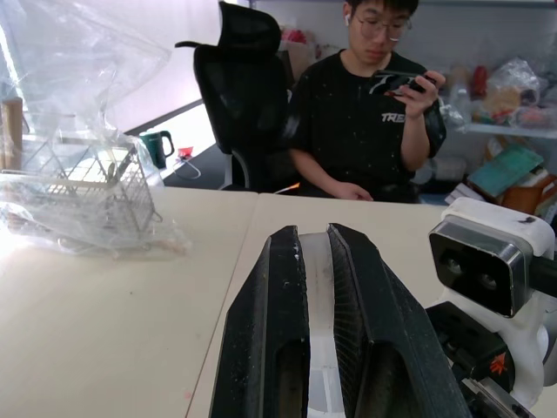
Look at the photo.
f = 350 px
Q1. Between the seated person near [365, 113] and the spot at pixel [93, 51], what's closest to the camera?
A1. the spot at pixel [93, 51]

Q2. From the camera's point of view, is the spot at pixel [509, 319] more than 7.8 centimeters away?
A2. yes

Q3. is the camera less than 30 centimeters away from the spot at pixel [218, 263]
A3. no

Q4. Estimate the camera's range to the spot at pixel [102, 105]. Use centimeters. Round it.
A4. 37 centimeters

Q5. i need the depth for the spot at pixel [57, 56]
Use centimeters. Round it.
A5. 35 centimeters

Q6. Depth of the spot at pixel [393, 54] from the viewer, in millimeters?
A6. 1048 millimeters

